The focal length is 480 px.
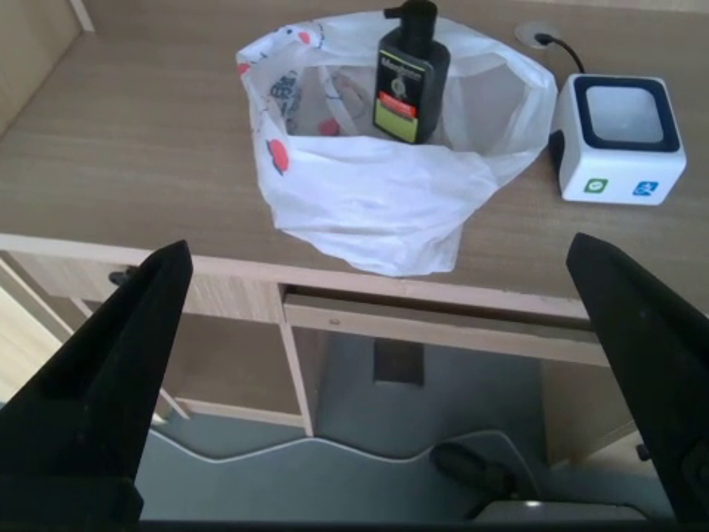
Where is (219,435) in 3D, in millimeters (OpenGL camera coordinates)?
(-281, -352, -1001)

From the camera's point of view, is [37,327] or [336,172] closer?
[336,172]

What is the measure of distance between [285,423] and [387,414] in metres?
0.214

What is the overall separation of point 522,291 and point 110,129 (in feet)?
1.431

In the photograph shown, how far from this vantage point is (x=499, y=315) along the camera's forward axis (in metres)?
0.501

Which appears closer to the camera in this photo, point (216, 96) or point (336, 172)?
point (336, 172)

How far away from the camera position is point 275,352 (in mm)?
977

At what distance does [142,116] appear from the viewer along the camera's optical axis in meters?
0.520

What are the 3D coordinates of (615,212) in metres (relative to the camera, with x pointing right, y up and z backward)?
(0.238, 0.049, -0.465)

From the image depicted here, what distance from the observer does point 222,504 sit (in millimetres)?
932

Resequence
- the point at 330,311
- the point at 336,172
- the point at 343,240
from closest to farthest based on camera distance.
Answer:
the point at 336,172, the point at 343,240, the point at 330,311

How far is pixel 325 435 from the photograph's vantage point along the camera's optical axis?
1008mm

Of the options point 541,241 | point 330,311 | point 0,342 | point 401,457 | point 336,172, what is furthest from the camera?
point 401,457

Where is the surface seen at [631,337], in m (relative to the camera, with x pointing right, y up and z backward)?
(0.057, -0.015, -0.104)

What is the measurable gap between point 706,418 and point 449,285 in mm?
326

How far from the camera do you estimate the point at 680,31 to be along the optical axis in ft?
2.094

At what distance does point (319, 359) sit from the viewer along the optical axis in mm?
934

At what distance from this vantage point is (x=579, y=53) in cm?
60.6

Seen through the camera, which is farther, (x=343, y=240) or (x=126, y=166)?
(x=126, y=166)

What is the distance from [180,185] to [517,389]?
87.0 cm

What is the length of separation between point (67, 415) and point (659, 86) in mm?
540

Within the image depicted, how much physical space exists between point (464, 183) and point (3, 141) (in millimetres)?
465

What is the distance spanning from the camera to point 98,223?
1.431ft
